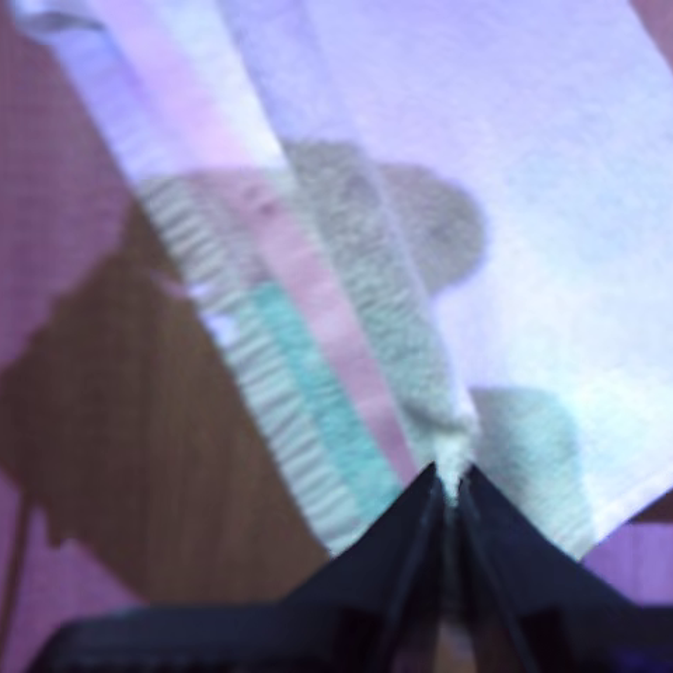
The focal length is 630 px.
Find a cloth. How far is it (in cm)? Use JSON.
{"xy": [457, 227], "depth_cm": 16.6}
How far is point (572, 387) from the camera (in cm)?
16.4
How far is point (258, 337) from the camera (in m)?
0.17
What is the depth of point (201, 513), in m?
0.18
